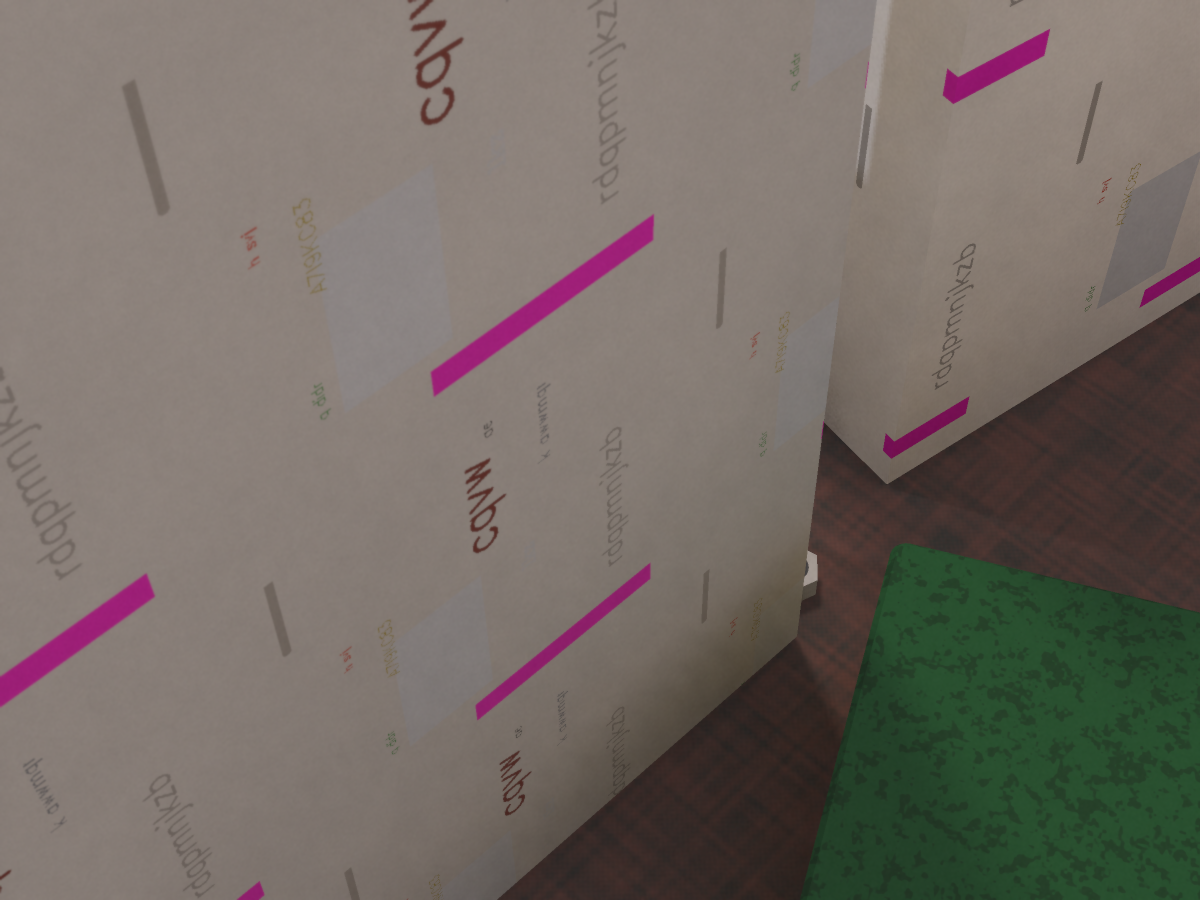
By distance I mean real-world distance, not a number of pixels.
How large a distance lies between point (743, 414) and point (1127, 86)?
3.90 inches

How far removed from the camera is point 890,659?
29.9cm

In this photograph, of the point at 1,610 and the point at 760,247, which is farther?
the point at 760,247

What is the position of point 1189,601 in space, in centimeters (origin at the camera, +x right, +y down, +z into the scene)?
(10.9, 2.8, 34.9)

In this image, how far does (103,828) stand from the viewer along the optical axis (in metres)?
0.214

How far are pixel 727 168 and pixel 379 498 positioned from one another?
5.8cm

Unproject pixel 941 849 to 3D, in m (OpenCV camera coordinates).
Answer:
(0.050, 0.059, 0.279)

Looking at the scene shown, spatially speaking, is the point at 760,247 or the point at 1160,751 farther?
the point at 1160,751

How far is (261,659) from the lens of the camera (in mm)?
217

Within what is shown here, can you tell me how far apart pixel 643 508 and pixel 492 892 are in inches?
3.23

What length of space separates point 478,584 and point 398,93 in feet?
0.279

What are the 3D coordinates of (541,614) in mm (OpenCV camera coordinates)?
(-8, 23, 263)

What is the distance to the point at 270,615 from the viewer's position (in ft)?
0.699

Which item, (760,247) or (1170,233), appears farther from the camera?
(1170,233)

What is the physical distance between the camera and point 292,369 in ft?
0.621

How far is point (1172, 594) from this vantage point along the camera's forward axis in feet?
1.149

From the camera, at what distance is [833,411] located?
370 mm

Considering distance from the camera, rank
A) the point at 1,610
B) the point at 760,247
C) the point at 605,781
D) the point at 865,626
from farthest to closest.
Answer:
the point at 865,626, the point at 605,781, the point at 760,247, the point at 1,610

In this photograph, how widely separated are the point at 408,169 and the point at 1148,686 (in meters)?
0.166

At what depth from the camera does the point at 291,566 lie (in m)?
0.210

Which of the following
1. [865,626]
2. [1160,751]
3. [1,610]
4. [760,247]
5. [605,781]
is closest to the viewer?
[1,610]

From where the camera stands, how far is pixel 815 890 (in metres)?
0.275

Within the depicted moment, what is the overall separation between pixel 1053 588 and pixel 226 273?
0.176m
